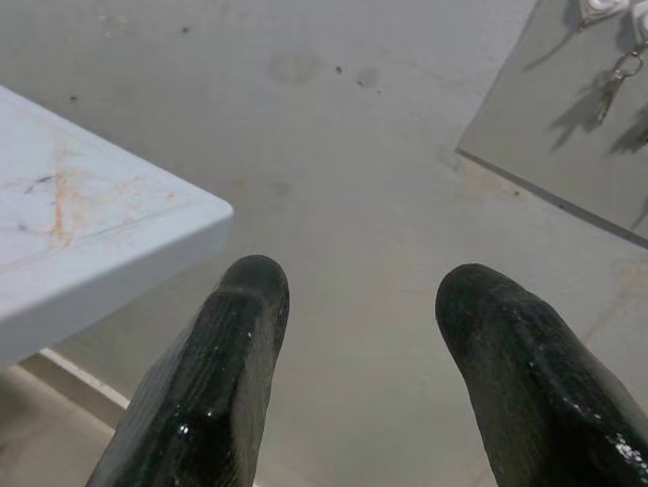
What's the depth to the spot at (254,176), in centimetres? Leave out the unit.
67
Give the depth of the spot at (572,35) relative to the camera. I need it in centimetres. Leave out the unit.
46
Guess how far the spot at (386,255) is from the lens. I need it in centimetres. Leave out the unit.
63
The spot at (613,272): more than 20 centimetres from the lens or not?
Yes.
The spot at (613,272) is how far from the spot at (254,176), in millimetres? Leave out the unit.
511
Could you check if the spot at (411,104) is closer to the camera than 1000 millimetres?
Yes.
